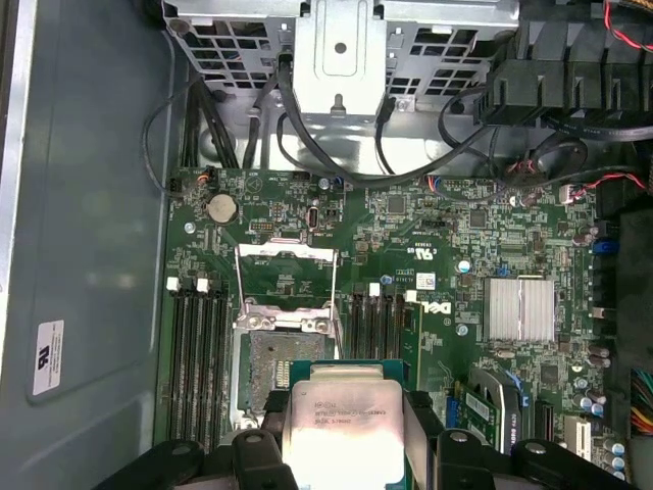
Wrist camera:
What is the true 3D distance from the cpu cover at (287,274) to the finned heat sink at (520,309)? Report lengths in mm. Approximately 161 millimeters.
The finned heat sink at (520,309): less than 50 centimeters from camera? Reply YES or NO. YES
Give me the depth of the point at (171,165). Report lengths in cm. 29.3 centimeters or so.
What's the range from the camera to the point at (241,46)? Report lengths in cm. The depth is 24.6 centimeters.
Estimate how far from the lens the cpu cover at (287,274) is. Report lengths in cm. Roughly 28.6 centimeters.
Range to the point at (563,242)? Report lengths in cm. Maybe 28.4 centimeters.
